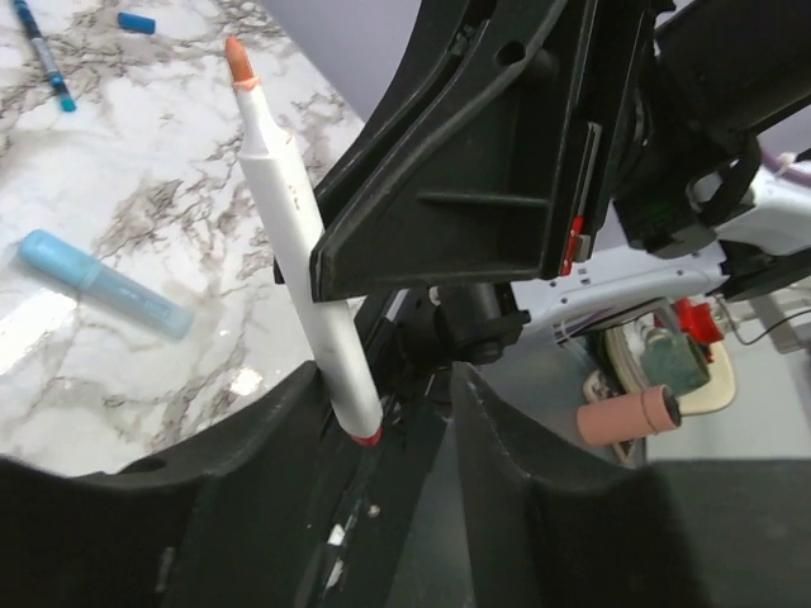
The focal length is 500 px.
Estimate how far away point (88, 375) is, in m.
0.33
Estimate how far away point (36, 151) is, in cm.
35.9
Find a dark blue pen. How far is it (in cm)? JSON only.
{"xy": [52, 70], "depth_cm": 38.2}
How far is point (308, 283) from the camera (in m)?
0.12
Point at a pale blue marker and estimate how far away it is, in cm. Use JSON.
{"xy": [48, 253], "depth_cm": 32.4}
